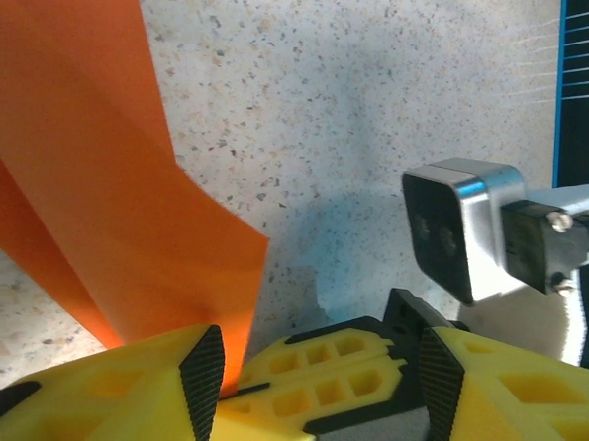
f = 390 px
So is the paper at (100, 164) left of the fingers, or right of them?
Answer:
Pretty sure it's left.
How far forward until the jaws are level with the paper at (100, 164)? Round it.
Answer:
Around 3 centimeters to go.
